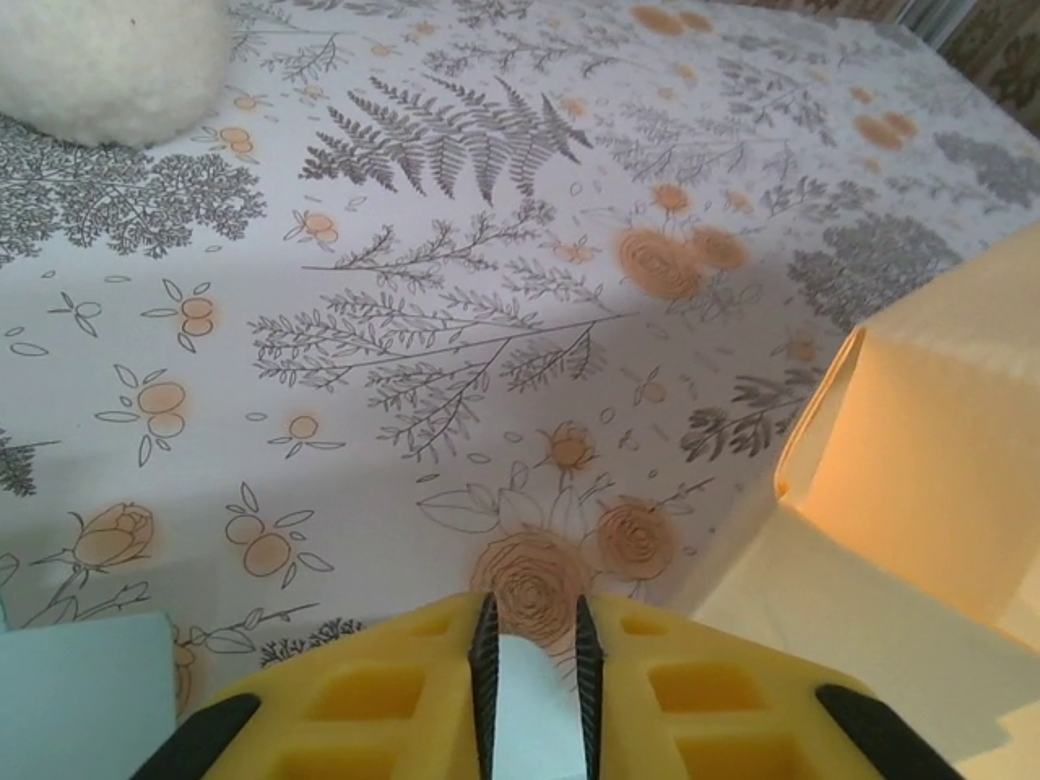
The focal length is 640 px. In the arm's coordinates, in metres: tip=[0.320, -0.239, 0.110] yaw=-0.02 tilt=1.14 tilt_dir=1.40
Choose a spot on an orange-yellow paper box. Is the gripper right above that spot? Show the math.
Orange-yellow paper box: at (912, 455)
Spot straight below the gripper: (431, 733)
Error right in the picture ≈ 0.062 m
Error up in the picture ≈ 0.027 m
Picture right, in the arm's axes = (cos(yaw), sin(yaw)) = (cos(-0.02), sin(-0.02)) = (1.000, -0.020)
Picture up, in the arm's axes = (-sin(yaw), cos(yaw)) = (0.020, 1.000)
Move = error right * picture right + error up * picture up = 0.062 * (1.000, -0.020) + 0.027 * (0.020, 1.000) = (0.063, 0.026) m
Goal = tip + move = (0.320, -0.239) + (0.063, 0.026) = (0.383, -0.213) m
Length of the move = sqrt(0.063^2 + 0.026^2) = 0.068 m
Lined up (within 0.02 m)? 0.068 >= 0.02, so no
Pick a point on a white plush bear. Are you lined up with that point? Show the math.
White plush bear: at (95, 72)
Spot straight below the gripper: (431, 733)
Error right in the picture ≈ -0.133 m
Error up in the picture ≈ 0.176 m
Picture right, in the arm's axes = (cos(yaw), sin(yaw)) = (cos(-0.02), sin(-0.02)) = (1.000, -0.020)
Picture up, in the arm's axes = (-sin(yaw), cos(yaw)) = (0.020, 1.000)
Move = error right * picture right + error up * picture up = -0.133 * (1.000, -0.020) + 0.176 * (0.020, 1.000) = (-0.129, 0.179) m
Goal = tip + move = (0.320, -0.239) + (-0.129, 0.179) = (0.191, -0.060) m
Length of the move = sqrt((-0.129)^2 + 0.179^2) = 0.221 m
Lined up (within 0.02 m)? 0.221 >= 0.02, so no
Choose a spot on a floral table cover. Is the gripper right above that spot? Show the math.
Floral table cover: at (496, 280)
Spot straight below the gripper: (431, 733)
Error right in the picture ≈ 0.013 m
Error up in the picture ≈ 0.168 m
Picture right, in the arm's axes = (cos(yaw), sin(yaw)) = (cos(-0.02), sin(-0.02)) = (1.000, -0.020)
Picture up, in the arm's axes = (-sin(yaw), cos(yaw)) = (0.020, 1.000)
Move = error right * picture right + error up * picture up = 0.013 * (1.000, -0.020) + 0.168 * (0.020, 1.000) = (0.016, 0.168) m
Goal = tip + move = (0.320, -0.239) + (0.016, 0.168) = (0.336, -0.071) m
Length of the move = sqrt(0.016^2 + 0.168^2) = 0.169 m
Lined up (within 0.02 m)? 0.169 >= 0.02, so no
